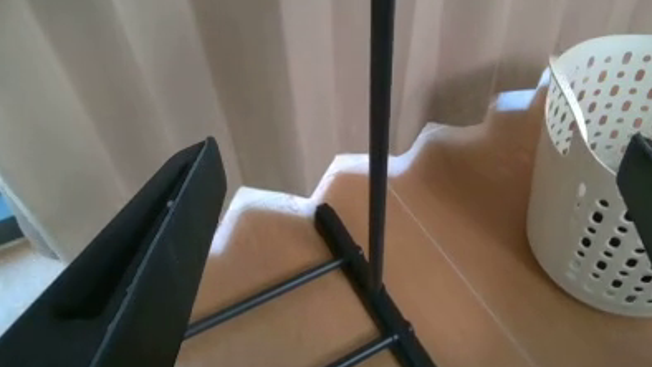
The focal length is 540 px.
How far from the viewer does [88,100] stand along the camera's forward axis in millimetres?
740

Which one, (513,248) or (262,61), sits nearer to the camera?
(262,61)

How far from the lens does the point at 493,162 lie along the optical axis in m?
1.080

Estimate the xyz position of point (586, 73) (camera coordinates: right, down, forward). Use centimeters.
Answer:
(43.6, -18.5, 85.6)

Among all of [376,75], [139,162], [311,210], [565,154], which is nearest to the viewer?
[376,75]

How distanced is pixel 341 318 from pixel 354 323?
0.076 feet

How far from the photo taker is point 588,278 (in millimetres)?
792

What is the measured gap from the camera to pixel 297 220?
1007 millimetres

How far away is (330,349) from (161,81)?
1.508ft

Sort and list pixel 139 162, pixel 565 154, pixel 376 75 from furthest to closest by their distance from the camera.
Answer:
pixel 139 162 > pixel 565 154 > pixel 376 75

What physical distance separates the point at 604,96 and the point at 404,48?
0.368m

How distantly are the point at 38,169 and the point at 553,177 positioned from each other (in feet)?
2.242

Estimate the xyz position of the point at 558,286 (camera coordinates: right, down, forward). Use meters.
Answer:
(0.397, 0.177, 0.881)

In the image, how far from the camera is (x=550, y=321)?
842mm

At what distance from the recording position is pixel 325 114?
95.3 centimetres

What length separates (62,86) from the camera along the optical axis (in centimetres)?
71.0

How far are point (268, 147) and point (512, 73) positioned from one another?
0.544 meters

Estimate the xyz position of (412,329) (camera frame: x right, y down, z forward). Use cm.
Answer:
(13.6, 22.6, 82.4)

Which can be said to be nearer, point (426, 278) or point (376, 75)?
point (376, 75)

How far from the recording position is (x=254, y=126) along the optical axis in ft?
2.937

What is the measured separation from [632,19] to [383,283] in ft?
2.907

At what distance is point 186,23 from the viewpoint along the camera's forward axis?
2.464 feet

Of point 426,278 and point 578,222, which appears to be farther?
point 426,278
